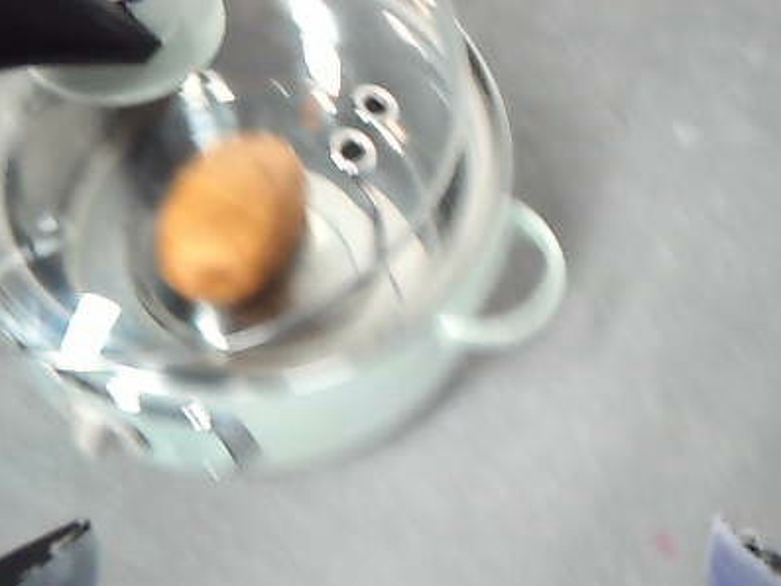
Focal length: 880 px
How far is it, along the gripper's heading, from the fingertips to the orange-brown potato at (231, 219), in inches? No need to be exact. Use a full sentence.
Along where the gripper points, the separation between its tips and the orange-brown potato at (231, 219) is 12 inches.
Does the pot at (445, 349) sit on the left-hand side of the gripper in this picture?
no
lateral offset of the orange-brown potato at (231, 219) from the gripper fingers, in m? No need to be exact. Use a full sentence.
The horizontal offset in the image from the tool tip to the orange-brown potato at (231, 219) is 0.09 meters left.
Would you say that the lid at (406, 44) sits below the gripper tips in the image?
No.
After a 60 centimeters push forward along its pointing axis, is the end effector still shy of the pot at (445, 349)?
no
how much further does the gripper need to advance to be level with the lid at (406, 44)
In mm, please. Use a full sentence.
Counting only the direction the gripper points, the lid at (406, 44) is ahead of the jaw tips by 343 millimeters.
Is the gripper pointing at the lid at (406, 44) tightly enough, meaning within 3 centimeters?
no
